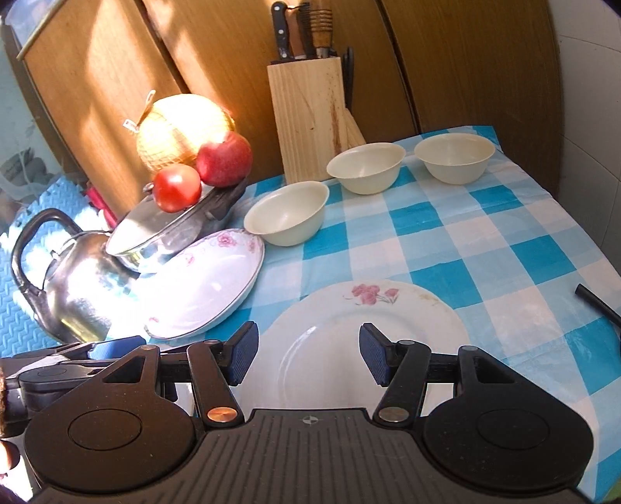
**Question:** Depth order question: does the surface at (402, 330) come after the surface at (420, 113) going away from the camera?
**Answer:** No

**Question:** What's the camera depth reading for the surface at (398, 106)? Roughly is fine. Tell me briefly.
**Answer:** About 46 centimeters from the camera.

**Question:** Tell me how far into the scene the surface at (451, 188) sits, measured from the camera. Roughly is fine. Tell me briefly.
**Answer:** Looks like 35 centimeters.

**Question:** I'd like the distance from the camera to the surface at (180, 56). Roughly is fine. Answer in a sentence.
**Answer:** Its depth is about 39 centimeters.

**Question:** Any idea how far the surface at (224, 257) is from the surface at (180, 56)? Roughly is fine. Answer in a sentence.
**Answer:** They're about 39 centimeters apart.

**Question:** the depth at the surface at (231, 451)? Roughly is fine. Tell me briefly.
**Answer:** 4 centimeters, roughly.

